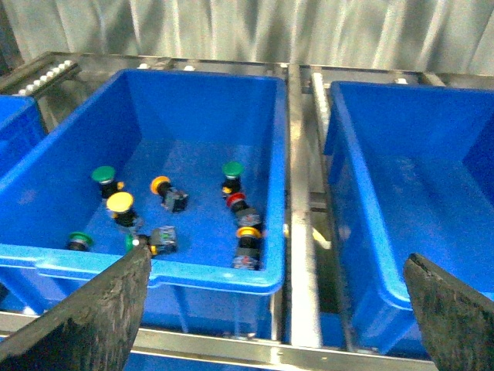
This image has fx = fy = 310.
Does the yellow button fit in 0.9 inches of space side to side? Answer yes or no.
no
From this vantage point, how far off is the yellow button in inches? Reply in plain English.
It's about 19.1 inches away.
